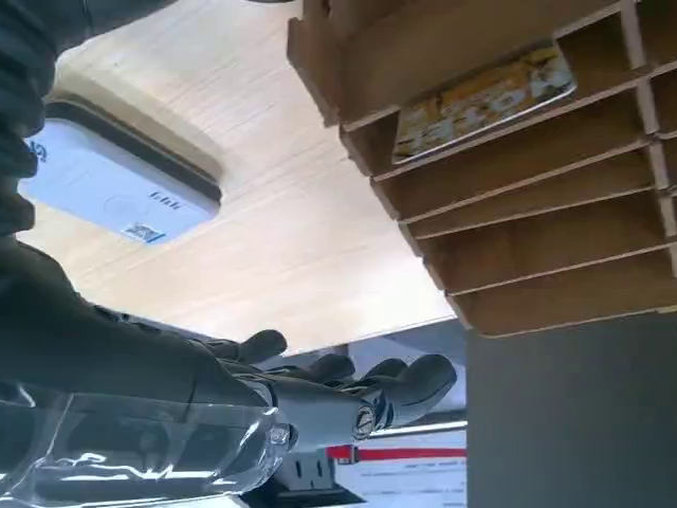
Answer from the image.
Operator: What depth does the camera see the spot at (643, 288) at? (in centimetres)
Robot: The spot at (643, 288) has a depth from the camera of 20.8 cm.
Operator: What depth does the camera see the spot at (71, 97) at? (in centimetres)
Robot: The spot at (71, 97) has a depth from the camera of 26.5 cm.
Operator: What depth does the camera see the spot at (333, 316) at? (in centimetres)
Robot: The spot at (333, 316) has a depth from the camera of 65.3 cm.
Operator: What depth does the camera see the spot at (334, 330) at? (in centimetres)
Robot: The spot at (334, 330) has a depth from the camera of 71.2 cm.
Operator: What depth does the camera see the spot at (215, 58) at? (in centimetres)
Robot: The spot at (215, 58) has a depth from the camera of 24.5 cm.
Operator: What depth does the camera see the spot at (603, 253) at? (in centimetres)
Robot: The spot at (603, 253) has a depth from the camera of 19.8 cm.
